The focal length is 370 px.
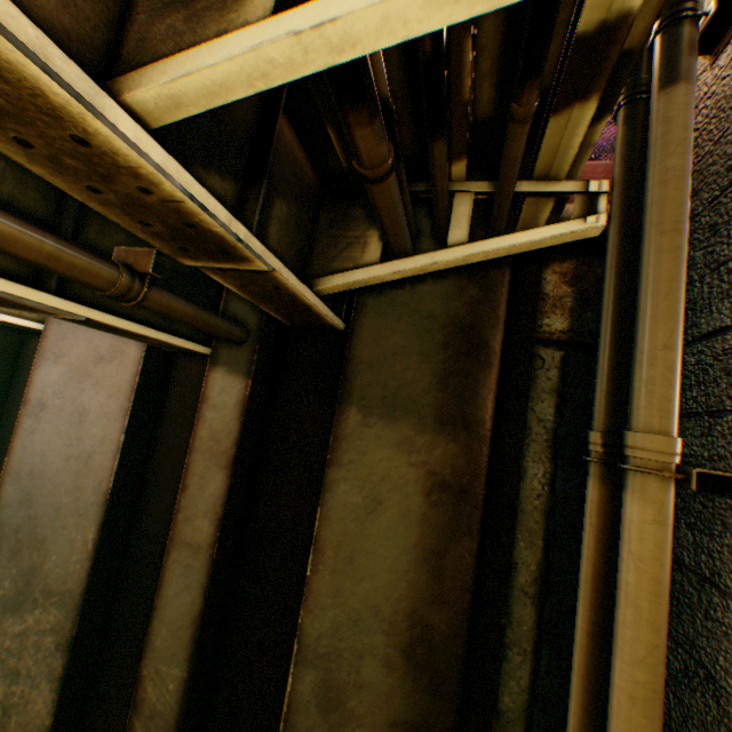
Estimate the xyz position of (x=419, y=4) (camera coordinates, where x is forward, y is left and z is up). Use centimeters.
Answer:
(111, -16, 110)

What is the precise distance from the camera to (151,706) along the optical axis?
3305 mm

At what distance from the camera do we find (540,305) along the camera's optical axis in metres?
3.89

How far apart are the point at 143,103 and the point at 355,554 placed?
3.20 meters

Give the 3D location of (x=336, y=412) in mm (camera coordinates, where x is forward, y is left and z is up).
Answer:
(3367, 268, -426)

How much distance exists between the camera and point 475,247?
279 cm

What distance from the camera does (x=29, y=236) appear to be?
178cm

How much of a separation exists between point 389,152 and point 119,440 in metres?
3.86

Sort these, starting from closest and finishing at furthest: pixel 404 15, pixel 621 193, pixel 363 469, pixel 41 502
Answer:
pixel 404 15
pixel 621 193
pixel 363 469
pixel 41 502

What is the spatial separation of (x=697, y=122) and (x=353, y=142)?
89.9 inches

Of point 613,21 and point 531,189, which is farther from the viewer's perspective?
point 531,189

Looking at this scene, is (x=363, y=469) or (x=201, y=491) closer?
(x=363, y=469)

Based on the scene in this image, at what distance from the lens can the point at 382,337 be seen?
3.38 meters

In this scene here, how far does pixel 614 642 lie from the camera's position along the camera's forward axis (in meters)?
1.75

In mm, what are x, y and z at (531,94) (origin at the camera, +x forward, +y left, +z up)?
(1771, -800, 1315)

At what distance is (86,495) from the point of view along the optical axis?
386cm

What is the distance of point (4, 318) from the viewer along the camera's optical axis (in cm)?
405

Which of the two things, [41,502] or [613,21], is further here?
[41,502]

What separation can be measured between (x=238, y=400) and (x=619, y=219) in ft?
11.4

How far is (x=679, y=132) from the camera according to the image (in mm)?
1993

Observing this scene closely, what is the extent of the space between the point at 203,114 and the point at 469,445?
2864 millimetres

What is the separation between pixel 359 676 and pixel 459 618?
3.05 feet

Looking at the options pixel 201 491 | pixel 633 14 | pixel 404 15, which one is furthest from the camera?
pixel 201 491
